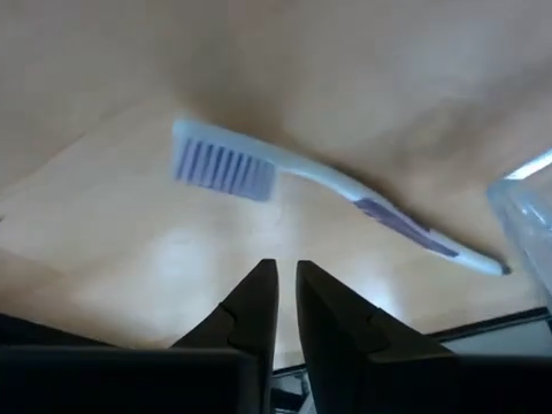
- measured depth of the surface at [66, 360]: 33 millimeters
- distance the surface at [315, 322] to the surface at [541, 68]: 85 millimeters
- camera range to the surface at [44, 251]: 133 millimeters
